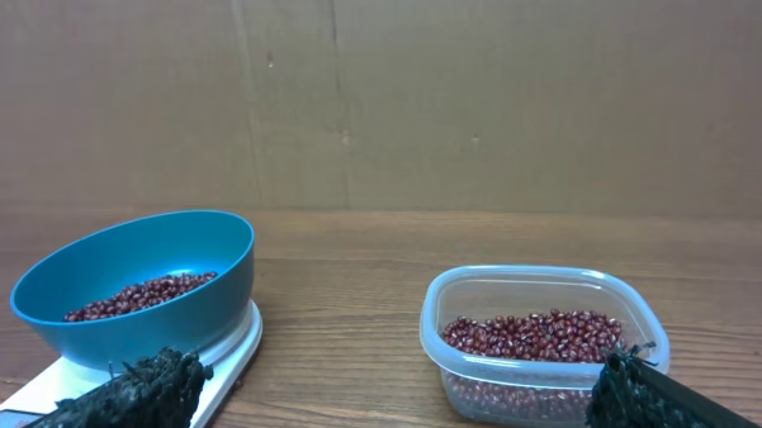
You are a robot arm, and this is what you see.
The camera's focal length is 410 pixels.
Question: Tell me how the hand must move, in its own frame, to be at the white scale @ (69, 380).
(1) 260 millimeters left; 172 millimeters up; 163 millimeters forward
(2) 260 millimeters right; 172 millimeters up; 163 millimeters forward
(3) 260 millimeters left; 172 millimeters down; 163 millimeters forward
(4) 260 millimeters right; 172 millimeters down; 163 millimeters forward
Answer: 3

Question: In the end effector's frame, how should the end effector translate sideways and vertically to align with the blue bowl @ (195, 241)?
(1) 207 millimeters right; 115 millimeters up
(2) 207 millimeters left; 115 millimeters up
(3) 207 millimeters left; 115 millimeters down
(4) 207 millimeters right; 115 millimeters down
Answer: 3

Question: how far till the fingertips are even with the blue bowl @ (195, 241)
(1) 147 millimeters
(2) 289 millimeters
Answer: 2

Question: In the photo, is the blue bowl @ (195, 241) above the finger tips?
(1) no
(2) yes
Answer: 2

